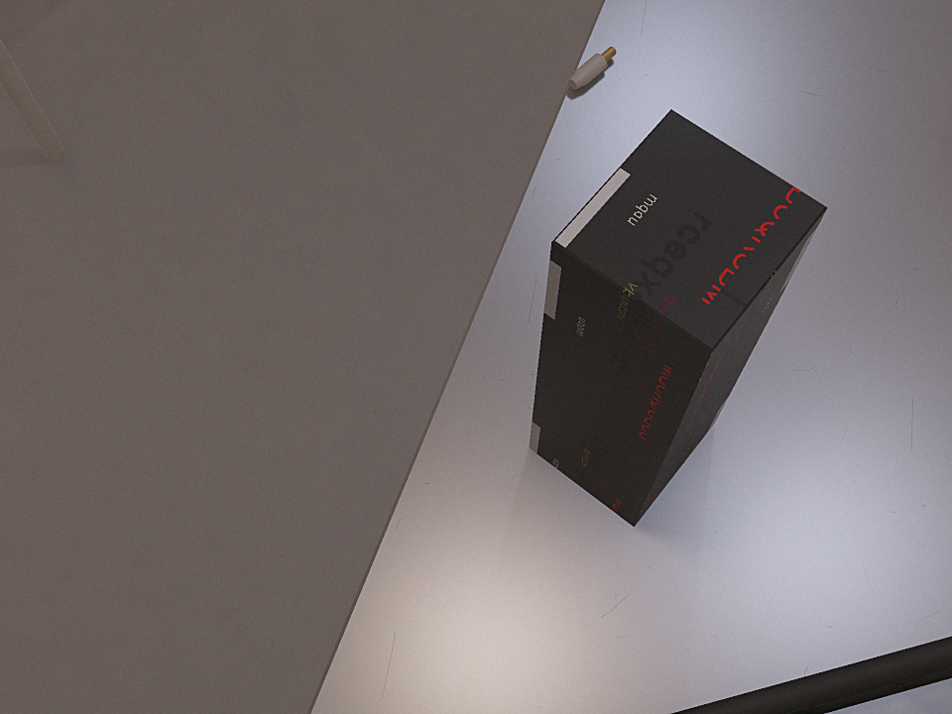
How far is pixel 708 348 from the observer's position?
35.7cm

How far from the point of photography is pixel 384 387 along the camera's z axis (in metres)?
1.444

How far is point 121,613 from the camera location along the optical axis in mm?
1329

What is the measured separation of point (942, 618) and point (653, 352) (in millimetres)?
240

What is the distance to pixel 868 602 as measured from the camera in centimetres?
52.6

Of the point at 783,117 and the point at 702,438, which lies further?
the point at 783,117

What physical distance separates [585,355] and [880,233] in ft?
0.853

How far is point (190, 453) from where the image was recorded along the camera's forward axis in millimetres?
1409

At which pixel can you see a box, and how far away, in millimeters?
(659, 308), 362 millimeters

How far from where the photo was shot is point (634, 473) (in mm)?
485

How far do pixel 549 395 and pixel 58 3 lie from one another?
1.489m

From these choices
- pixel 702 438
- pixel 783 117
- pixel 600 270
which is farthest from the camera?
pixel 783 117

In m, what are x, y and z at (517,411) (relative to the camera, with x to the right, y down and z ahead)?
(0.020, 0.027, 0.566)

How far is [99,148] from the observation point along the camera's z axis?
1.595 m

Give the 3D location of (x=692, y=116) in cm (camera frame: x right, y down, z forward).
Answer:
(12.2, -13.5, 63.7)

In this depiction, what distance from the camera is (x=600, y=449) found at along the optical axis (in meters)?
0.491

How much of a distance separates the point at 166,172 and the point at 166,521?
50.2 cm

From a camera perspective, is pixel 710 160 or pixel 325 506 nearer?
pixel 710 160
